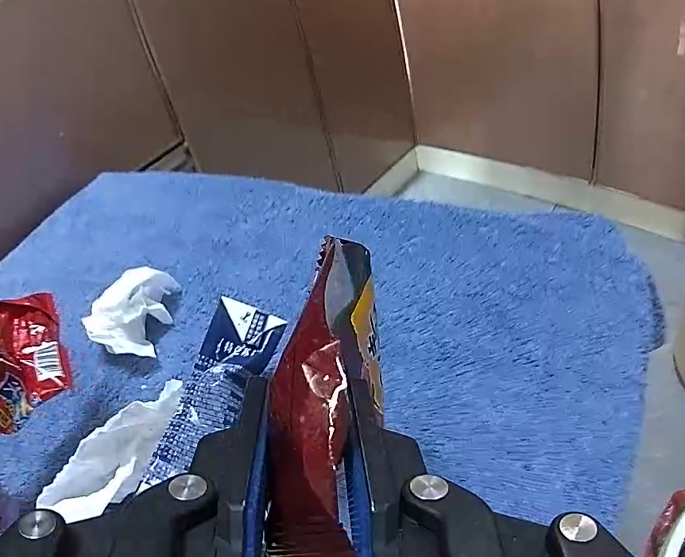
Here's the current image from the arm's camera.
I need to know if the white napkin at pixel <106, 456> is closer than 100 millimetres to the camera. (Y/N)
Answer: N
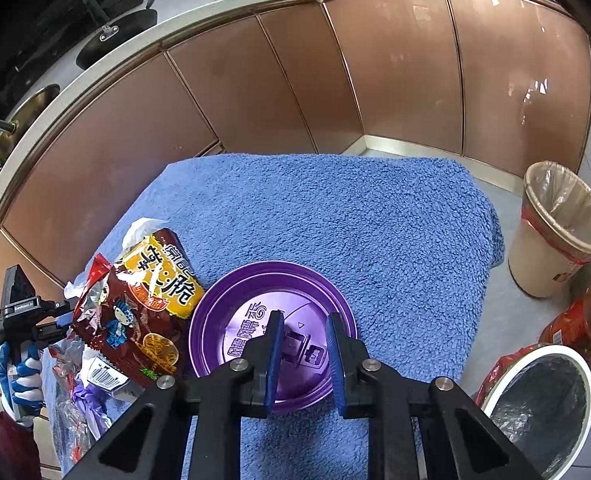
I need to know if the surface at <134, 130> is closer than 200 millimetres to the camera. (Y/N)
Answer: N
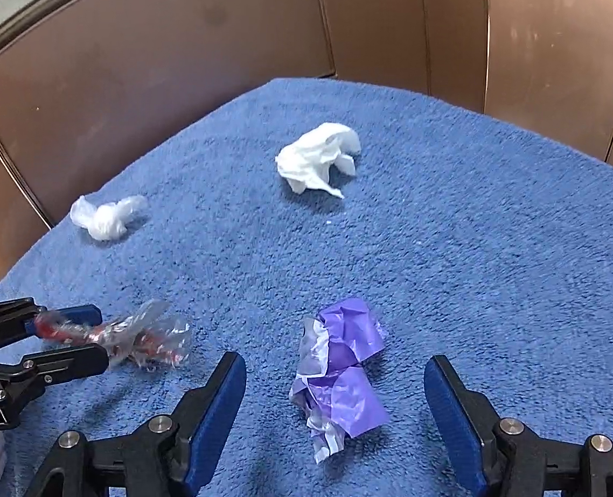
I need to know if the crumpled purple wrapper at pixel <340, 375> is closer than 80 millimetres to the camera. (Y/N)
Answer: N
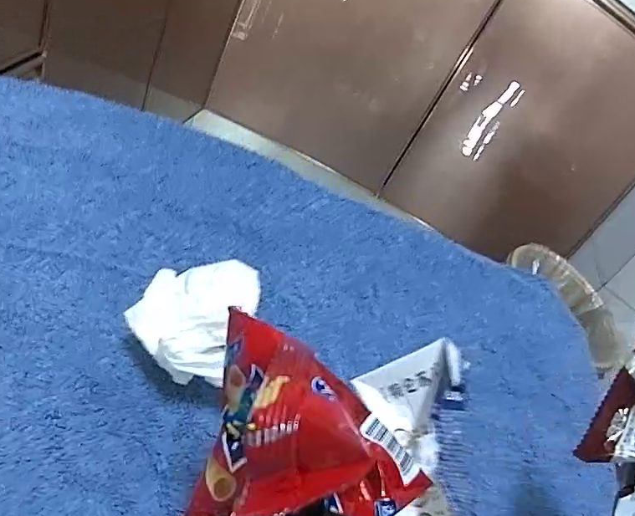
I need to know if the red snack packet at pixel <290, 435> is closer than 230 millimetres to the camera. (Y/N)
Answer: Y
